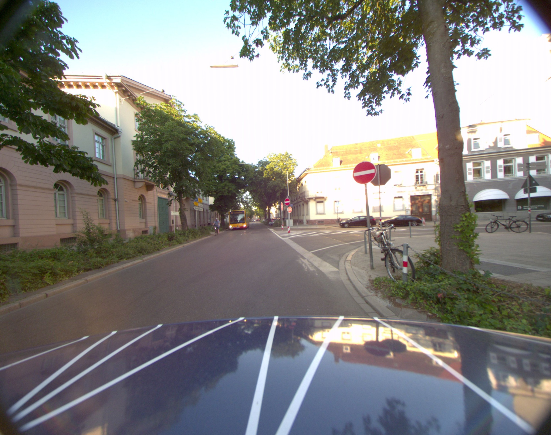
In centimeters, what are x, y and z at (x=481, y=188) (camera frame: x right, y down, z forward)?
(2581, -385, 2433)

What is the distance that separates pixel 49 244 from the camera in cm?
1090

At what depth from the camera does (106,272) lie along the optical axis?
21.8ft

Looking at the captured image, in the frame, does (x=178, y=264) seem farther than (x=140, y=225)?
No

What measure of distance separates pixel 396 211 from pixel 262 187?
2055cm

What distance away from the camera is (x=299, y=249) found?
9734mm

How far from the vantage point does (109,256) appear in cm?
807

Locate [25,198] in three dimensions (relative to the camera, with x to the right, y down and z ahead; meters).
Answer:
(-12.93, -1.10, 9.95)

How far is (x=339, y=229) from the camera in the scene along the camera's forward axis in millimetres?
22134

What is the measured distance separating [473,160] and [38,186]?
40.9m

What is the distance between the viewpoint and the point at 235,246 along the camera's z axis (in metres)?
11.7

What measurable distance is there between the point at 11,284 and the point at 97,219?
12.4 meters

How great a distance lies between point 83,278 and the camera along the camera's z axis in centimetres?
597

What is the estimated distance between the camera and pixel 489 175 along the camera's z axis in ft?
78.9

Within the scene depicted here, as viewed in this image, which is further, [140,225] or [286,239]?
[140,225]

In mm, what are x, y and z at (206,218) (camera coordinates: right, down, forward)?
(-16065, -264, 44155)

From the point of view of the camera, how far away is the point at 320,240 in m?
12.9

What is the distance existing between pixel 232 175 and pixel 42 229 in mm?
20542

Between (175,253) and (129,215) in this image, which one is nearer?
(175,253)

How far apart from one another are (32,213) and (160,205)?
45.7 feet

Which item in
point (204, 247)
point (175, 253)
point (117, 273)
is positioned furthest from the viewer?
point (204, 247)

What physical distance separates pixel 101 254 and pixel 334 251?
9620 millimetres

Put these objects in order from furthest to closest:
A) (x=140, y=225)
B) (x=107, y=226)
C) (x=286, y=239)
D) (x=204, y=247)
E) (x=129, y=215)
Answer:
(x=140, y=225) → (x=129, y=215) → (x=107, y=226) → (x=286, y=239) → (x=204, y=247)
